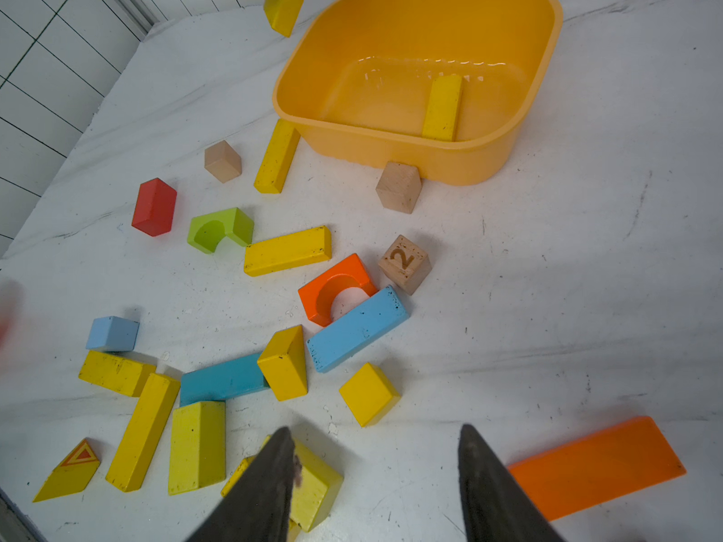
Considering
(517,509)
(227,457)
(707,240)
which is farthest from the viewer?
(227,457)

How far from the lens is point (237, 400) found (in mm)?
282

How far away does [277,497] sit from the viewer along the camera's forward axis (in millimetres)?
81

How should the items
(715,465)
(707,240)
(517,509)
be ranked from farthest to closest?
(707,240), (715,465), (517,509)

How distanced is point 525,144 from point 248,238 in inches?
11.51

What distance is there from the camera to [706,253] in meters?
0.199

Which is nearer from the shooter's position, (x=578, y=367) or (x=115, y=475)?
(x=578, y=367)

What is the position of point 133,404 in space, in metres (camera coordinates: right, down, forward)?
(-0.234, 0.127, 0.321)

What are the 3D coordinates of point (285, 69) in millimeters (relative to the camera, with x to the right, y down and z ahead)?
(-78, -195, 318)

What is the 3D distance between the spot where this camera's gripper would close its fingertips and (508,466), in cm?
15.4

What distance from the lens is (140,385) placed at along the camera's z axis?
1.026 feet

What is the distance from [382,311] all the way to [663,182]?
23.4 cm

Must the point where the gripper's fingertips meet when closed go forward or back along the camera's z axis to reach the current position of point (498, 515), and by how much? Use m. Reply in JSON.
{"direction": "back", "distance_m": 0.031}

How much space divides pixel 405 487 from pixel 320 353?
0.110 metres

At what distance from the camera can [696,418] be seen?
174 millimetres

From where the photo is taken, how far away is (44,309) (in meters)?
0.426

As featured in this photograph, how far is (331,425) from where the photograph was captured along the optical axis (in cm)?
24.6

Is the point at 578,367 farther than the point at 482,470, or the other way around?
the point at 578,367

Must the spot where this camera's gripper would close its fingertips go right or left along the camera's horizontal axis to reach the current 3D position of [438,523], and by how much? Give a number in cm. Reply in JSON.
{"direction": "right", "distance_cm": 4.7}

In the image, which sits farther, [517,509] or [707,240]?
[707,240]

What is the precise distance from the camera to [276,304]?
0.304 meters

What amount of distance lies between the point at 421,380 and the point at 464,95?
267mm

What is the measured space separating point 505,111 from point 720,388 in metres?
0.249

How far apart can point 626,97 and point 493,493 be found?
332 millimetres

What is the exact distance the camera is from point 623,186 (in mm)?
231

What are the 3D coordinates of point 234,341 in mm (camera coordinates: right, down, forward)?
(-125, 65, 305)

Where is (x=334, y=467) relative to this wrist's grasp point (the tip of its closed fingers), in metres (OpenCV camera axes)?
(-0.024, 0.091, 0.139)
